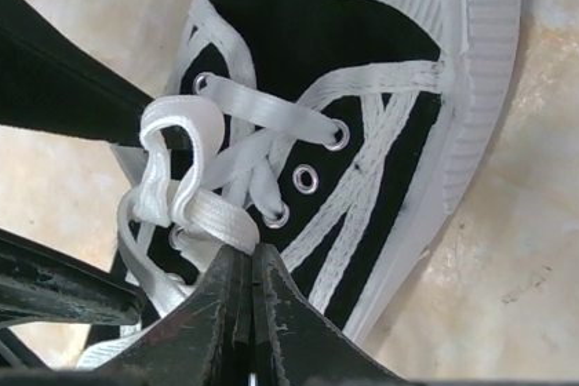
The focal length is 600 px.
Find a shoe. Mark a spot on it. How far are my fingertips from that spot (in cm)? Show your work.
Where the fingertips would meet: at (250, 257), depth: about 14.9 cm
Shoe: at (332, 102), depth: about 16.0 cm
Ahead = object depth - fingertip depth = 16.0 - 14.9 = 1.1 cm
Right of the fingertips: about 2.2 cm
Down from the fingertips: about -4.0 cm
Straight-line distance = sqrt(ahead^2 + right^2 + down^2) = sqrt(1.1^2 + 2.2^2 + (-4.0)^2) = 4.7 cm
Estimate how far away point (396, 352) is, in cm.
21.3
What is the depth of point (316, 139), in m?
0.161
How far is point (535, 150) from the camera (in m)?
0.175
